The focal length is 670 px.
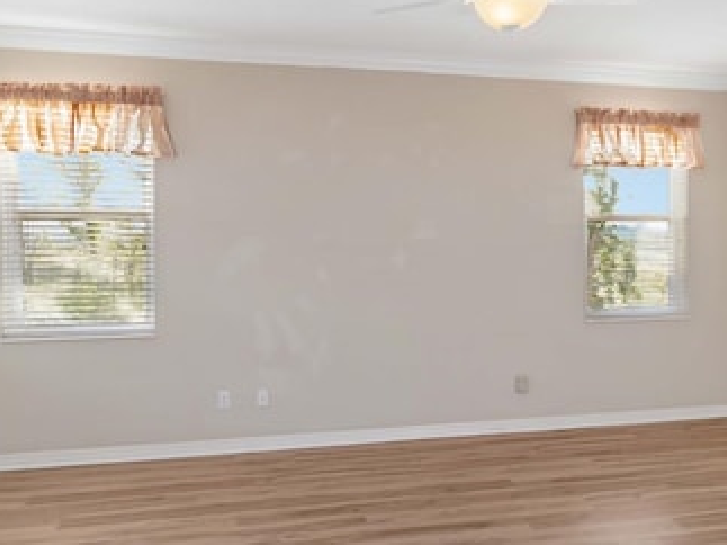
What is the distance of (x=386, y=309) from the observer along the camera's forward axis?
4.62 m

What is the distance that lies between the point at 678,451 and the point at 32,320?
13.6 ft

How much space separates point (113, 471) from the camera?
4209mm

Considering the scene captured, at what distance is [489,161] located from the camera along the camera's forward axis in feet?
15.4

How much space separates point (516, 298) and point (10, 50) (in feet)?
11.7

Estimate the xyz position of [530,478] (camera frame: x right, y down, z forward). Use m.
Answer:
(0.97, 1.18, 3.86)

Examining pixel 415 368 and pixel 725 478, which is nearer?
pixel 725 478

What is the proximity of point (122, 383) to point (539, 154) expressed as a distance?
125 inches

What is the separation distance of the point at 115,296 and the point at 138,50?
5.02 feet

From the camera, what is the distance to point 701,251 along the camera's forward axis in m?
4.98

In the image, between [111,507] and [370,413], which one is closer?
[111,507]

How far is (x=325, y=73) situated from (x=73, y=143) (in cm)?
161

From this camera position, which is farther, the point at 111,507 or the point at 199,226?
the point at 199,226

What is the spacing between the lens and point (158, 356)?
4.40 m

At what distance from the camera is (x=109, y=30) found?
13.5 ft

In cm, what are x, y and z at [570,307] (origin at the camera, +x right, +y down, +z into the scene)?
(153, 25, 482)

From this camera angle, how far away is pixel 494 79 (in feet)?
15.3

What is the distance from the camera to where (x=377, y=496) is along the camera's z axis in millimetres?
3689

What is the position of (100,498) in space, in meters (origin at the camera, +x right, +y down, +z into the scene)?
(-1.39, 1.20, 3.79)

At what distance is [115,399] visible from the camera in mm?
4381

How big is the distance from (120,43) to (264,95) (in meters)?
0.90
